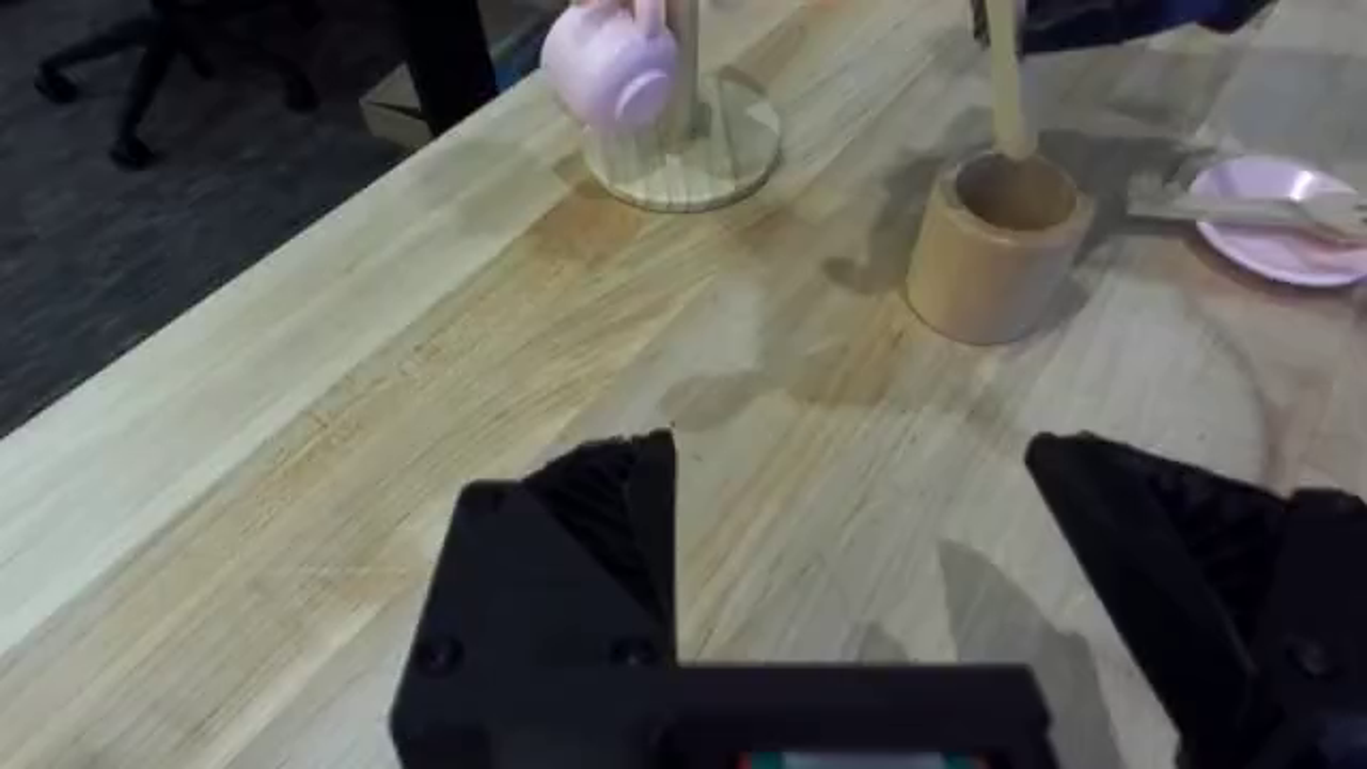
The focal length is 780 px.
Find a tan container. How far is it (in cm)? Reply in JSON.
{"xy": [998, 242], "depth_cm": 27.8}
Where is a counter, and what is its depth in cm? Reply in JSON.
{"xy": [385, 428], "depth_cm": 30.8}
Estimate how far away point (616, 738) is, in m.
0.095
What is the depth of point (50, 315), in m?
1.518
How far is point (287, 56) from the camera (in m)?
2.004
